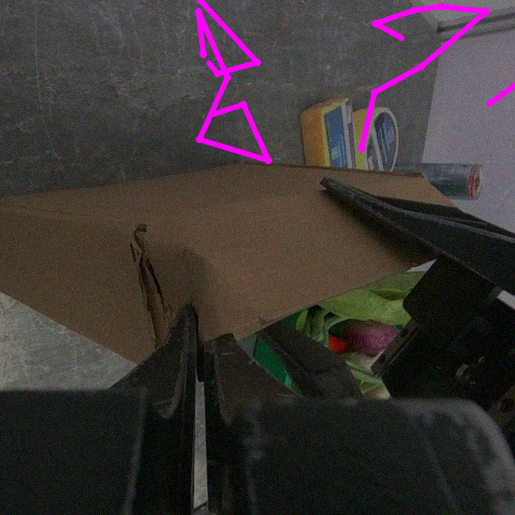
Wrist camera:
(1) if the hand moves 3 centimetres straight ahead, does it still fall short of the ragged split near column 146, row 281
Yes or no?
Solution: no
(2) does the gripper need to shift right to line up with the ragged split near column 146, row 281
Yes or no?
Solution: no
